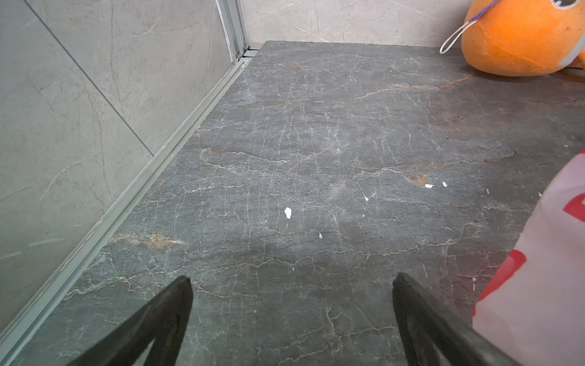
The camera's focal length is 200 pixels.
* **distance, fingertips to the orange plush shark (m):** 0.334
